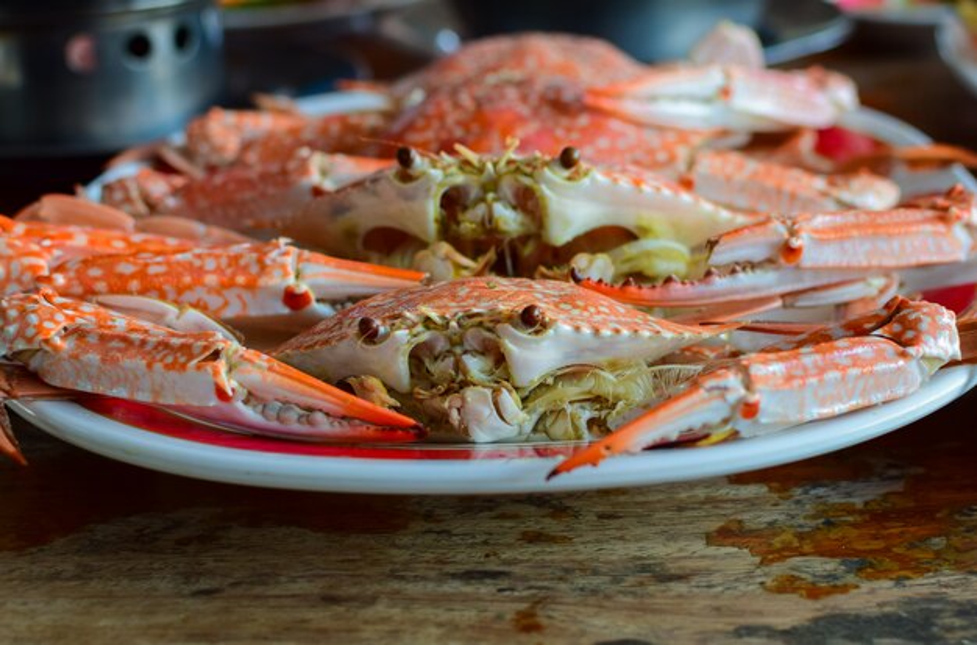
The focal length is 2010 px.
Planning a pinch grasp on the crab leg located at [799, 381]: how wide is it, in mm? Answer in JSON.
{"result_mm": 21}
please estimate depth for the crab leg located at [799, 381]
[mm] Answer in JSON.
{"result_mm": 530}
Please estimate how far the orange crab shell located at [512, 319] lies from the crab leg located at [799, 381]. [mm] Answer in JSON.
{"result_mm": 79}
